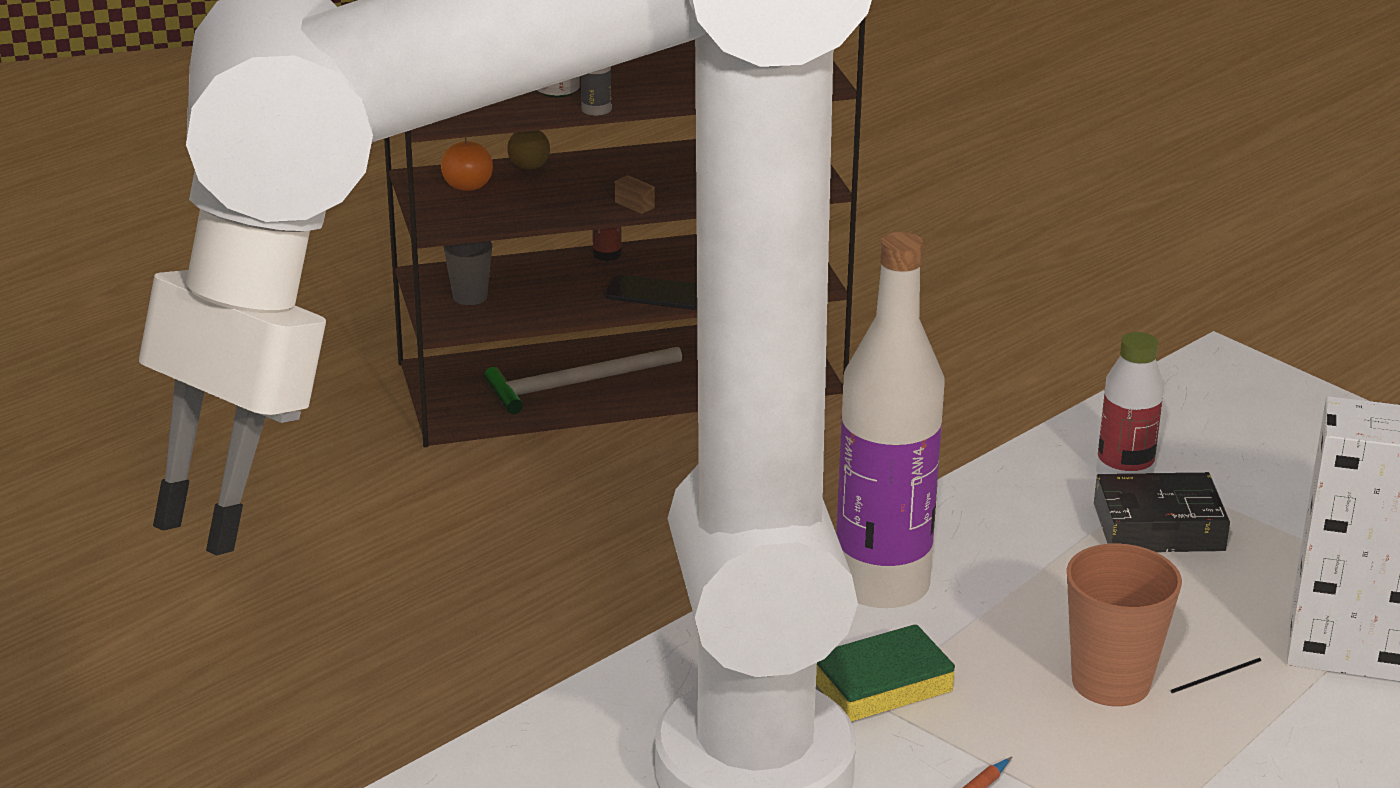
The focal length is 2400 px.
**From where this photo was taken, how far away is the bottle at (891, 440)? Use metres. Answer in a sentence.**
The distance from the camera to the bottle at (891, 440) comes out to 1.8 meters.

**Tell me the distance between the camera and the point at (417, 468). Use metres. Answer in a sentence.**
Looking through the camera, the point at (417, 468) is about 3.7 meters away.

**Of the point at (1256, 546) and the point at (186, 441), which has the smaller depth? Answer in a sentence.**
Looking at the point at (1256, 546) and the point at (186, 441), the camera sits closer to the point at (186, 441).

**what is distance of the box at (1162, 511) to the camera
Use metres. Answer in a sentence.**
The camera depth at the box at (1162, 511) is 1.9 meters.

**Which has the lower depth value, the point at (1394, 677) or the point at (578, 430)? Answer in a sentence.**
When the point at (1394, 677) and the point at (578, 430) are compared by distance to the camera, the closer is the point at (1394, 677).

**is the sponge at (885, 672) further away than 0.74 meters from cam**
Yes.

